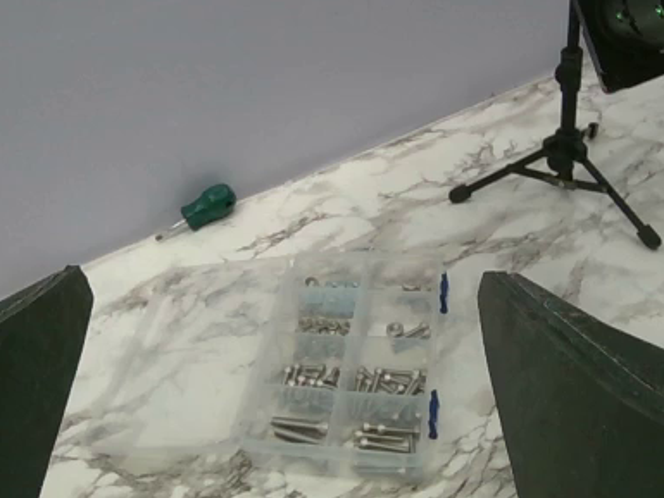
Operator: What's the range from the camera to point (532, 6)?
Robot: 31.5 inches, roughly.
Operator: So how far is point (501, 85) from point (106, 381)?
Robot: It comes to 22.9 inches.
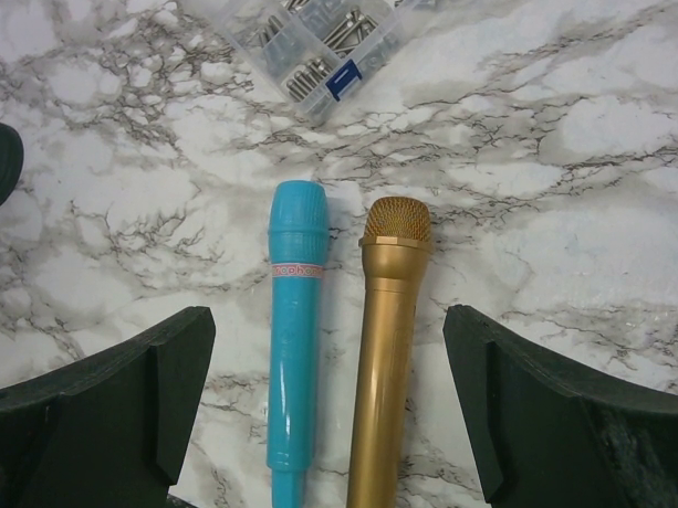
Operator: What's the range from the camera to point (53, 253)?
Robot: 17.3 inches, roughly.
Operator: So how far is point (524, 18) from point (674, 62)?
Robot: It comes to 4.1 inches.
